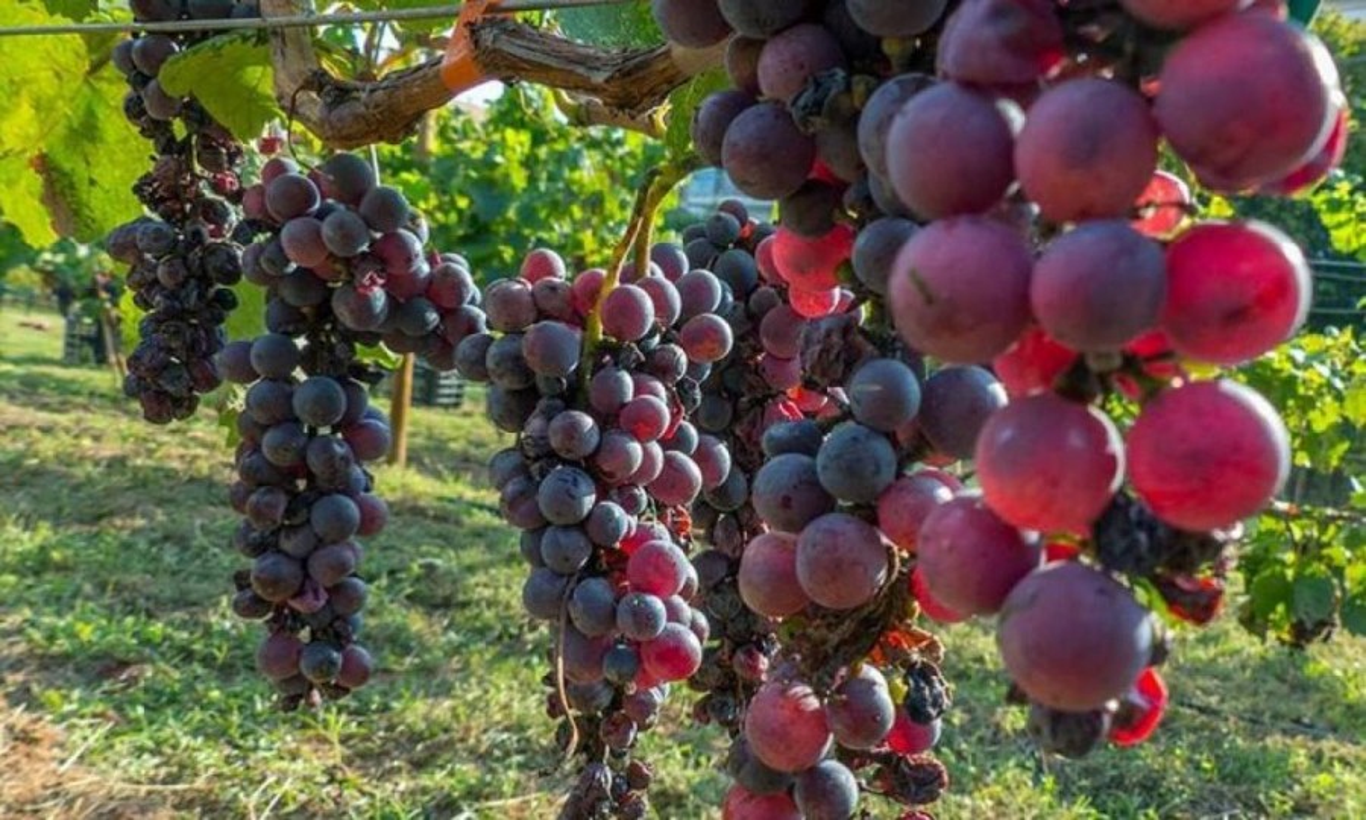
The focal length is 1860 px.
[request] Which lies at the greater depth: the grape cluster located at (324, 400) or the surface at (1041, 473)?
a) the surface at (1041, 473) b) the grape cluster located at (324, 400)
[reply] b) the grape cluster located at (324, 400)
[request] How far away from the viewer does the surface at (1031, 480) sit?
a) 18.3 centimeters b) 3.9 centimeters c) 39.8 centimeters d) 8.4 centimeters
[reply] c) 39.8 centimeters
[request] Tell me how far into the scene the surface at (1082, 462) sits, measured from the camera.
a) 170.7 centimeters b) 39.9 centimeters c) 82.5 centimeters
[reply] b) 39.9 centimeters
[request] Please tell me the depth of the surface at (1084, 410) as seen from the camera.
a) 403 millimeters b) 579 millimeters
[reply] a) 403 millimeters
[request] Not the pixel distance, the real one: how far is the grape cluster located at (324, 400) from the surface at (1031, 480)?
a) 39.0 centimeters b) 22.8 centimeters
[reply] a) 39.0 centimeters
